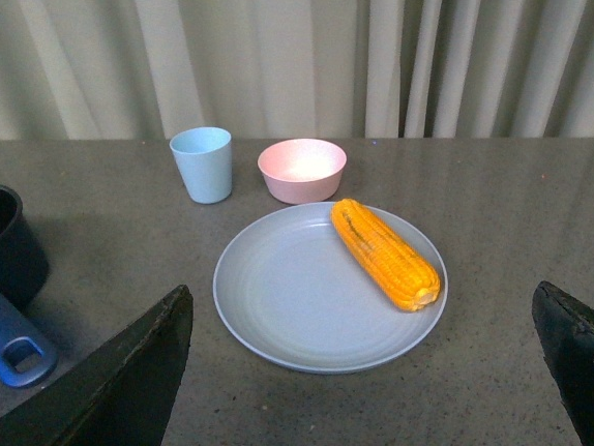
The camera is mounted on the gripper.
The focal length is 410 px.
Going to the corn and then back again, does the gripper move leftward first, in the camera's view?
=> no
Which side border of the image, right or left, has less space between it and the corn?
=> right
